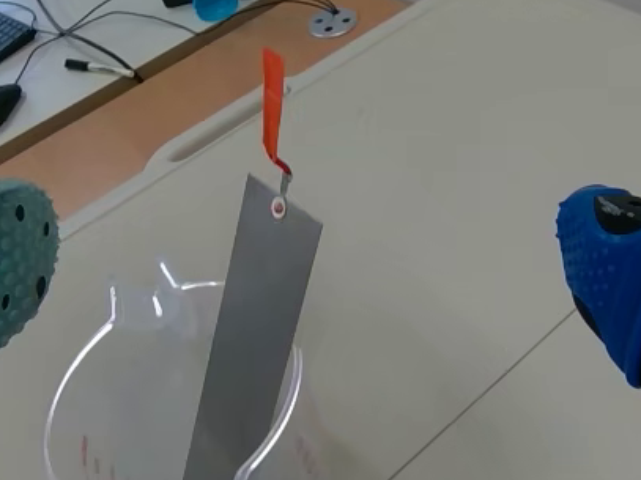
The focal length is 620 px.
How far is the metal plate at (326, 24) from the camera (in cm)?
96.3
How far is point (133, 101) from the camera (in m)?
0.876
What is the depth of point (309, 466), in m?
0.242
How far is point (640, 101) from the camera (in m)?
0.391
